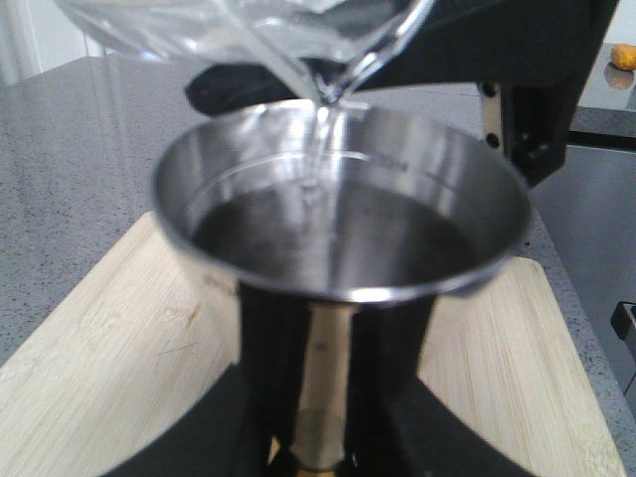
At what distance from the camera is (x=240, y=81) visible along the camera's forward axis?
8.3 cm

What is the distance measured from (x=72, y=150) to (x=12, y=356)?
29.3cm

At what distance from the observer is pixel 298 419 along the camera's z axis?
0.218ft

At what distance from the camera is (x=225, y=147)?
77mm

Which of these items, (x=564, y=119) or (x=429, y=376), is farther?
(x=429, y=376)

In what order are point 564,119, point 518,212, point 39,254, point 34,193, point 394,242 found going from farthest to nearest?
point 34,193 > point 39,254 > point 564,119 > point 394,242 > point 518,212

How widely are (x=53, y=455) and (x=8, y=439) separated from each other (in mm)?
21

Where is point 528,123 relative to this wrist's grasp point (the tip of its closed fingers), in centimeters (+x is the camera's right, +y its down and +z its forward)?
(5.6, -5.8, 1.5)

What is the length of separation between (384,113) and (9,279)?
1.037 feet

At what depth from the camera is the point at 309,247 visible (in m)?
0.089

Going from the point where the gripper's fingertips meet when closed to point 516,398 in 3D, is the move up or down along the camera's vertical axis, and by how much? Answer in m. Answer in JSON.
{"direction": "down", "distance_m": 0.052}

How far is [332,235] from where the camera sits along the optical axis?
3.50 inches

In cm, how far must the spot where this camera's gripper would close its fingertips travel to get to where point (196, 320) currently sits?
16.5

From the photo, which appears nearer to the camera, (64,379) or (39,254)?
(64,379)

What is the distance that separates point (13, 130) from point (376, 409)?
56.1 cm

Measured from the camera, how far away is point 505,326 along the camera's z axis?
0.277 metres

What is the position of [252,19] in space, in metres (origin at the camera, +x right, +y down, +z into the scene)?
(-0.011, -0.032, 0.080)

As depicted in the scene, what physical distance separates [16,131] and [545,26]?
1.814 feet

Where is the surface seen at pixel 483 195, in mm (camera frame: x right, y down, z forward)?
(24, -3, 71)

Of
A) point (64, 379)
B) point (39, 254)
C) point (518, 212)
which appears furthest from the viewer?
point (39, 254)

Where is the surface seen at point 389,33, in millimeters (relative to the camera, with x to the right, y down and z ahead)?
(12, -31, 83)

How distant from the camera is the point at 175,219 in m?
0.065

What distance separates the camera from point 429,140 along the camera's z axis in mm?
77

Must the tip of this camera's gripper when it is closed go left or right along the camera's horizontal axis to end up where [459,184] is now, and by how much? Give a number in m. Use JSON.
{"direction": "right", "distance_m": 0.022}

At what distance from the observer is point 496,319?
28.1 cm

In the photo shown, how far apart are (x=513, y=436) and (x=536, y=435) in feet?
0.034

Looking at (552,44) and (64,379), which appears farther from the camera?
(64,379)
